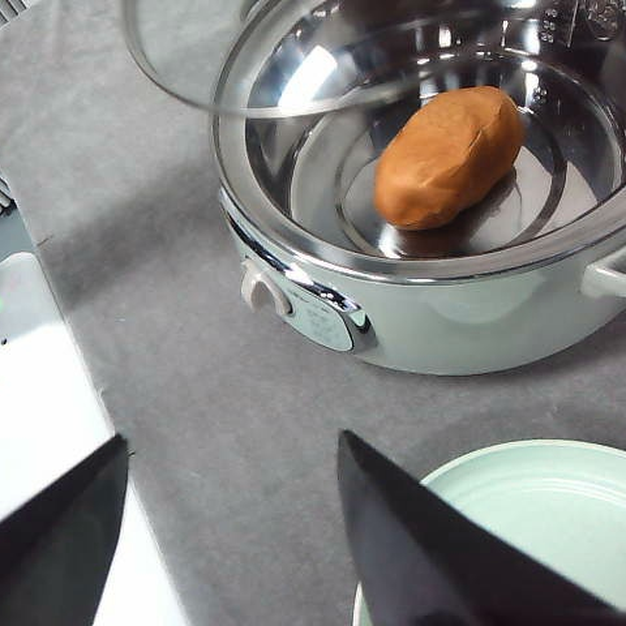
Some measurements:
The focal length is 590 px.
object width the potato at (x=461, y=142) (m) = 0.059
